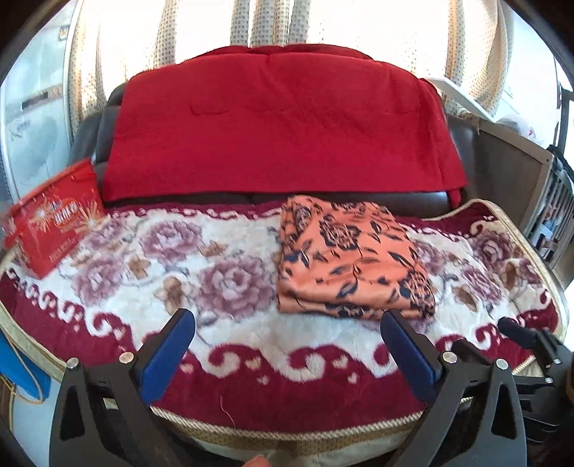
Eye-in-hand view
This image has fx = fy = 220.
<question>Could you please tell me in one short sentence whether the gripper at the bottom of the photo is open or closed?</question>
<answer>The gripper is open.</answer>
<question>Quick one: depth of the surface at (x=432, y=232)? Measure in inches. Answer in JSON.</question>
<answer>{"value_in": 19.8}</answer>
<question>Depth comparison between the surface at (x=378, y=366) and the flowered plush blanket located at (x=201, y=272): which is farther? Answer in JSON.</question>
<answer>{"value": "flowered plush blanket located at (x=201, y=272)"}</answer>
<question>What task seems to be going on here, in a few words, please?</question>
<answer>Tidying or folding bedding</answer>
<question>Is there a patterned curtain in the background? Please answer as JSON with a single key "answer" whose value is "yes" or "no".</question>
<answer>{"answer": "yes"}</answer>
